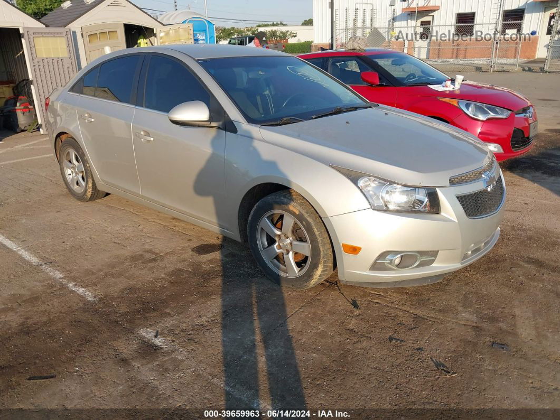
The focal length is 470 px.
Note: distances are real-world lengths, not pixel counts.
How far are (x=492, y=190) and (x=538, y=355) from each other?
1.18 metres

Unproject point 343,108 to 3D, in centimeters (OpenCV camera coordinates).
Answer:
(57, -92, 419)

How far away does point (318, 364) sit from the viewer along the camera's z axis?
275 cm

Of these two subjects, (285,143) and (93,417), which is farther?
(285,143)

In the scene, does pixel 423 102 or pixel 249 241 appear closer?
pixel 249 241

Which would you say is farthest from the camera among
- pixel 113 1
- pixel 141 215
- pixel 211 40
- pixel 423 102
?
pixel 211 40

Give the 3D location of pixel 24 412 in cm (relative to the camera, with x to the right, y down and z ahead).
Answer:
(-134, 106, 244)

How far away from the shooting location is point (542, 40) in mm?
27375

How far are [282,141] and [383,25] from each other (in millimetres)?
31316

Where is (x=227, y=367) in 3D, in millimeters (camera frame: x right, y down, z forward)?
(-308, 922, 2730)

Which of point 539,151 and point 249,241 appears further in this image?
point 539,151

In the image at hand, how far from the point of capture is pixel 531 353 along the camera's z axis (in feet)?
9.16

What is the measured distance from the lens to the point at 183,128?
3906mm

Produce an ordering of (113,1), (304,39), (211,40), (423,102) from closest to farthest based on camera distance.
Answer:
(423,102)
(113,1)
(211,40)
(304,39)

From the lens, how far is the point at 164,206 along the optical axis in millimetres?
4324

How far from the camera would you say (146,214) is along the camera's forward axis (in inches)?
206

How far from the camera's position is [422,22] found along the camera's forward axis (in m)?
30.7

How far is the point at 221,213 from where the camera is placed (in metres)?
3.82

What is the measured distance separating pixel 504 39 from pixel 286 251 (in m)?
29.8

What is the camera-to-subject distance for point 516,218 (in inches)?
188

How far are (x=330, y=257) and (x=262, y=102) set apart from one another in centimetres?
149

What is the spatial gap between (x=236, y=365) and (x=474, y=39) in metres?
29.7

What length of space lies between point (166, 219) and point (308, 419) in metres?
3.18
